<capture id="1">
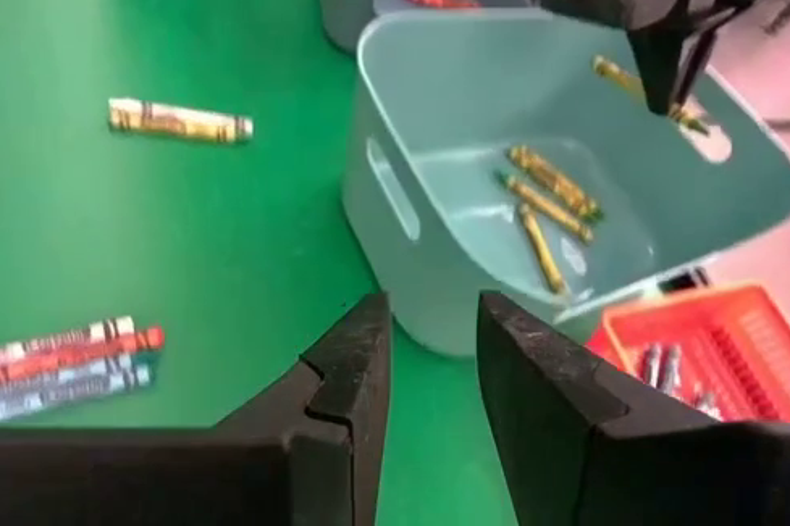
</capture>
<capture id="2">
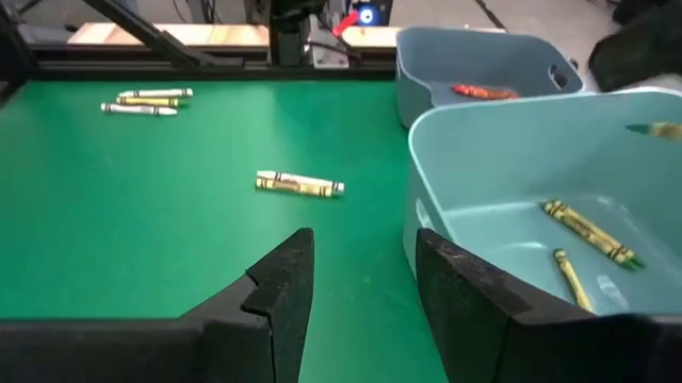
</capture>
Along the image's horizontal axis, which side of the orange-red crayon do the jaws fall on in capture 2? left
